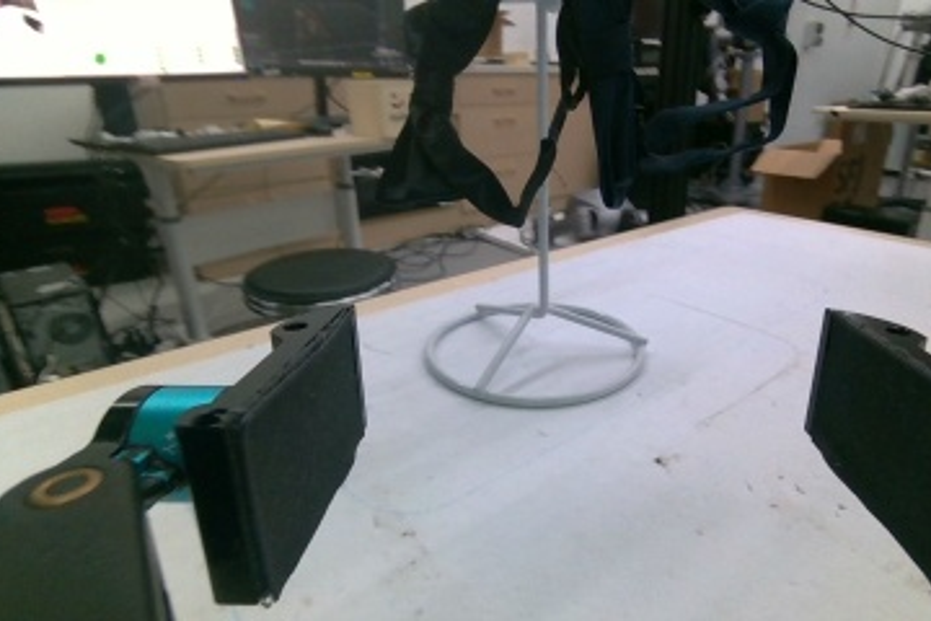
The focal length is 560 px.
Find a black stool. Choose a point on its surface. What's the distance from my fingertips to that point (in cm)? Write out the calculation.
Where the fingertips would meet: at (578, 347), depth ≈ 11.4 cm
Black stool: at (321, 278), depth ≈ 114.3 cm
Ahead = object depth − fingertip depth = 114.3 − 11.4 = 102.9 cm
Right of the fingertips ≈ -43.5 cm
Down from the fingertips ≈ -7.3 cm
Straight-line distance = √(ahead² + right² + down²) = √(102.9² + (-43.5)² + (-7.3)²) = 112.0 cm
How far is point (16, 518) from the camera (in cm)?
5.4
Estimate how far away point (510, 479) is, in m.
0.243
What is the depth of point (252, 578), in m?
0.064
